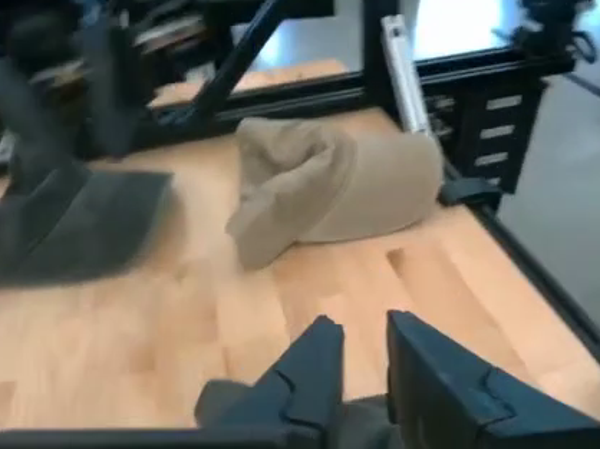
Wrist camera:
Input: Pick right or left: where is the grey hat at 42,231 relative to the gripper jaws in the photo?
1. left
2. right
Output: 1.
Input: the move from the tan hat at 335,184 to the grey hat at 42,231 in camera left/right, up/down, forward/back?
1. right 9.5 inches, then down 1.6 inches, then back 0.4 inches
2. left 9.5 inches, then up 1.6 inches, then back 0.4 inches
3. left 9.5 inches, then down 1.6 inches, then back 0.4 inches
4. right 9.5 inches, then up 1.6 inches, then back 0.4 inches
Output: 3.
